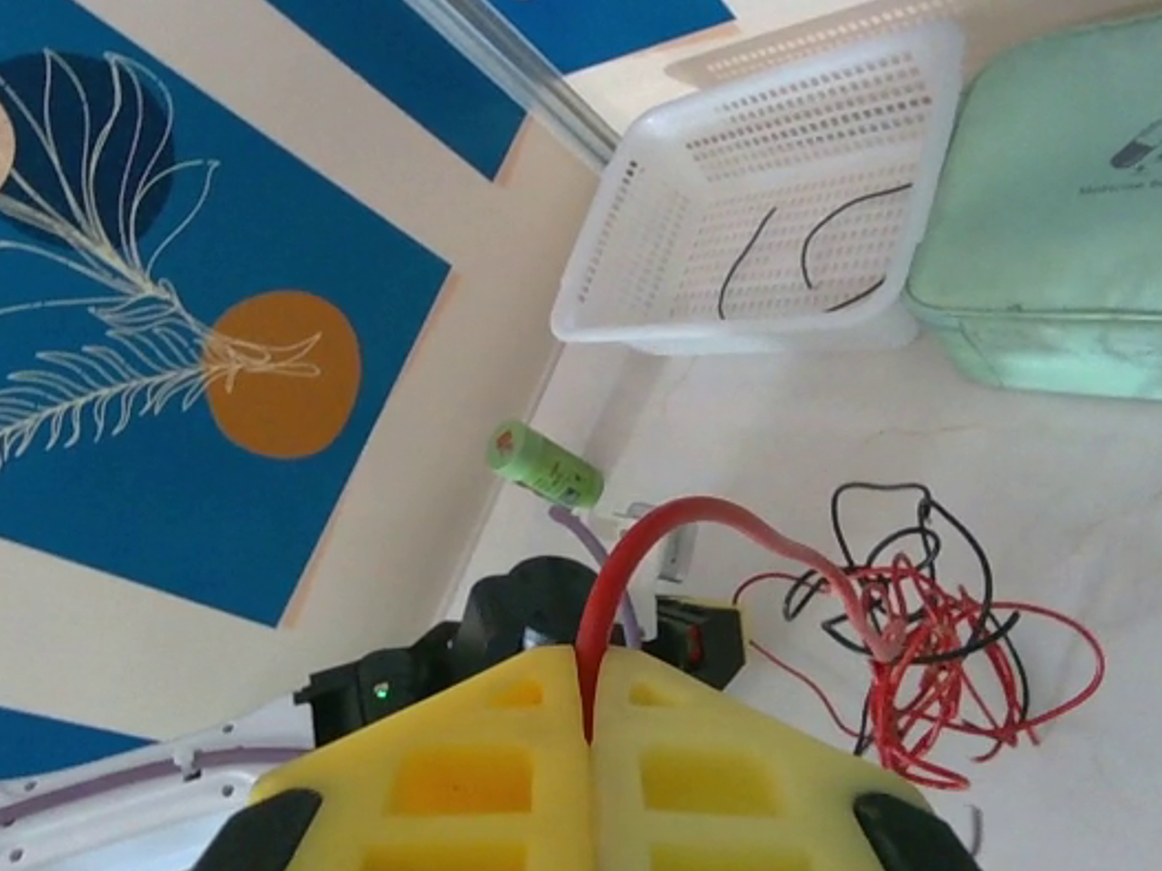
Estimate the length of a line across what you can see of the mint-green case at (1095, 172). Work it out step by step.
Real span ≈ 24.0 cm
Opposite edges: (1095, 27), (1095, 393)
Span in the image = 393 - 27 = 366 px
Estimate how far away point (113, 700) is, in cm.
74.8
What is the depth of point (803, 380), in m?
0.706
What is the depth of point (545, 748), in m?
0.070
